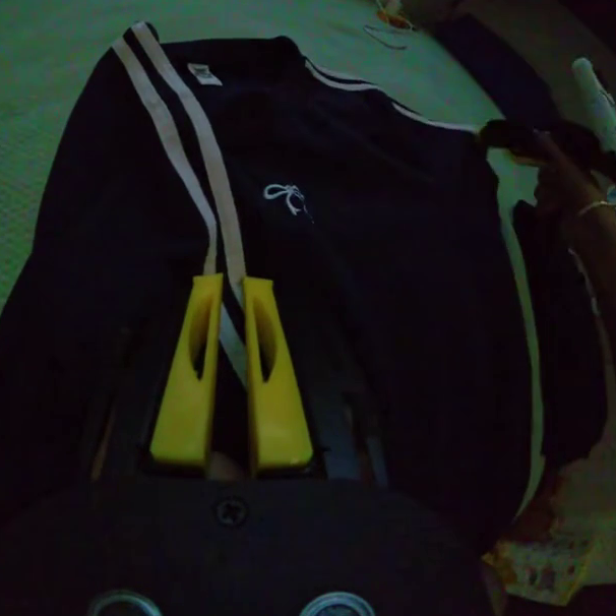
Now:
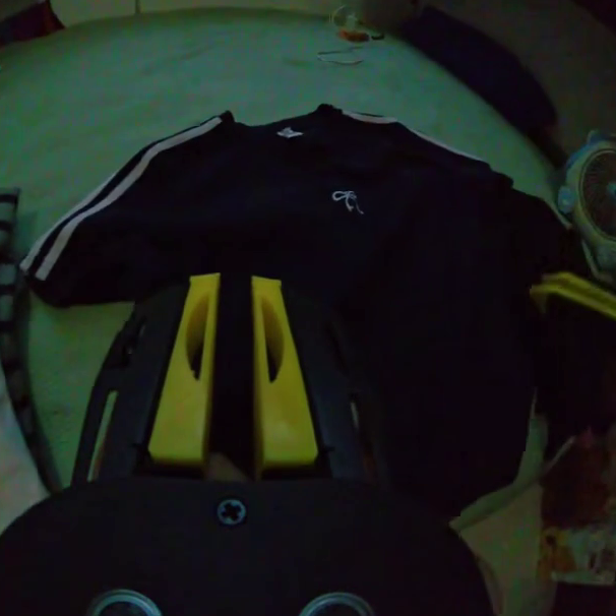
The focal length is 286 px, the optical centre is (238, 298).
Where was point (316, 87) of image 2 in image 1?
[366, 60]
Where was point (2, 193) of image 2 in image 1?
out of view
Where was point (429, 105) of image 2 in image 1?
[468, 112]
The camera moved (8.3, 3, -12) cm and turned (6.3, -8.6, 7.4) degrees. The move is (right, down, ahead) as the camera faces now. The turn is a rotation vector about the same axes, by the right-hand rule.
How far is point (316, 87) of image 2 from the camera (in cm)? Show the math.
In image 1: (366, 60)
Lens distortion: too large to triangulate
Depth ≈ 57.5 cm
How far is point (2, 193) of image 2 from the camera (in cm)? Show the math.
In image 1: out of view, so can't triangulate
Depth ≈ 27.9 cm
